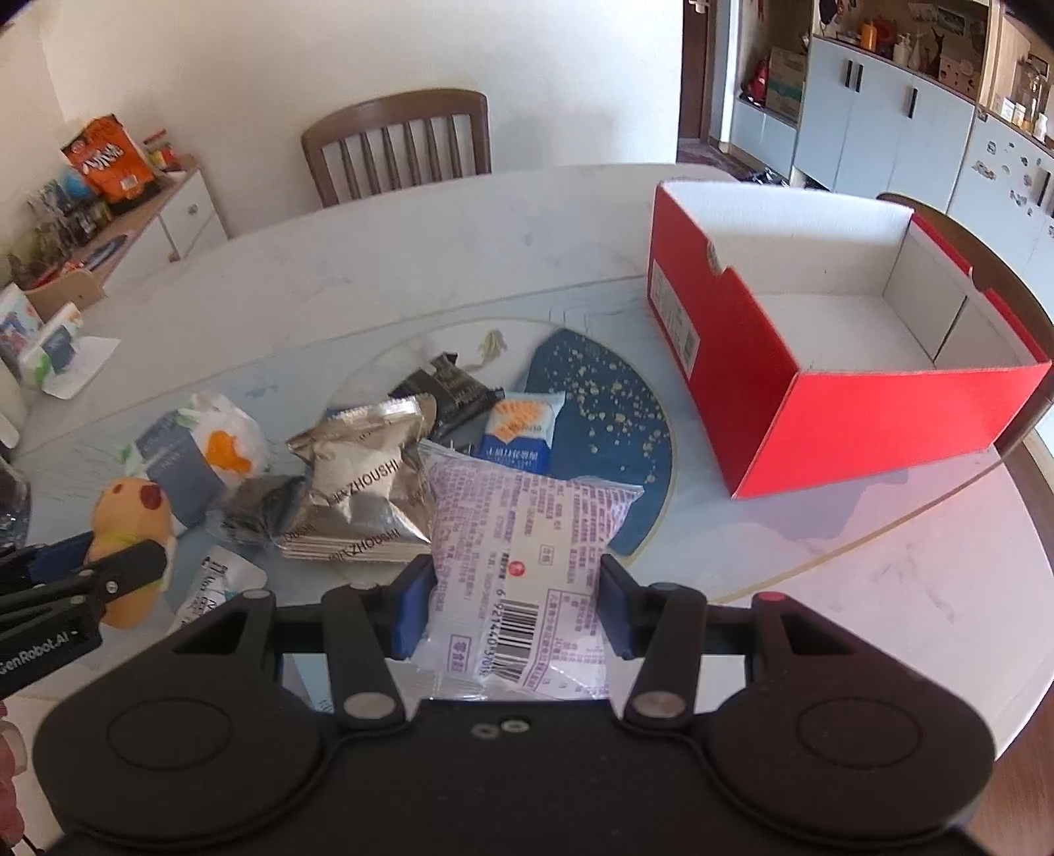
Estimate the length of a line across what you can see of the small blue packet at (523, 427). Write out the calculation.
Physical size ≈ 4.3 cm
Edges: (487, 419), (553, 434)
Size in the image = √((553 − 487)² + (434 − 419)²) = 68 px
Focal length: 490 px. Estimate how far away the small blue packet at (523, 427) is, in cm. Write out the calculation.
Distance = focal length × physical size ÷ size in the image = 490 × 4.3 ÷ 68 = 31.0 cm
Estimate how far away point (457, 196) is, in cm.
55.2
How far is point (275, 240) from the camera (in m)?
0.54
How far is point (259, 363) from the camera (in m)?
0.39
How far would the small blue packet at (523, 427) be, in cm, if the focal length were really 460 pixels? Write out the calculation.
Distance = focal length × physical size ÷ size in the image = 460 × 4.3 ÷ 68 = 29.1 cm
